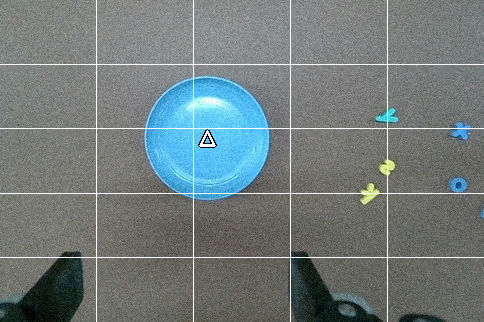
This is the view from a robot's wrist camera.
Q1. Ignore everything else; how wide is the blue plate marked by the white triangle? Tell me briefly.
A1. 7.8 in wide.

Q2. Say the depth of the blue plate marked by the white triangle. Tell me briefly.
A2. About 22.5 in from the camera.

